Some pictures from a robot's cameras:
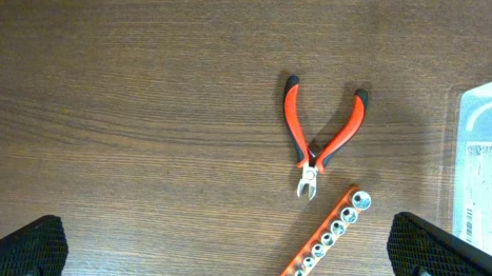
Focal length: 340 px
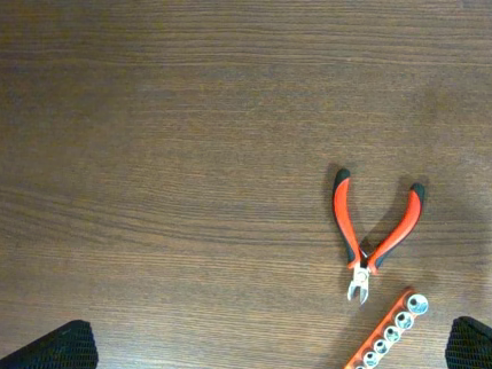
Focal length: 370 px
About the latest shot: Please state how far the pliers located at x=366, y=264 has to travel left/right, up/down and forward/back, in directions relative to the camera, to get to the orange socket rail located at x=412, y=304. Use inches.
right by 1.4 inches; down by 1.3 inches; back by 0.2 inches

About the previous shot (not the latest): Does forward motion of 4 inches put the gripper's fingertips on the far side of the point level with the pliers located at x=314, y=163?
no

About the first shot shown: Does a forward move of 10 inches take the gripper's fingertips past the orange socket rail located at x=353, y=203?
yes

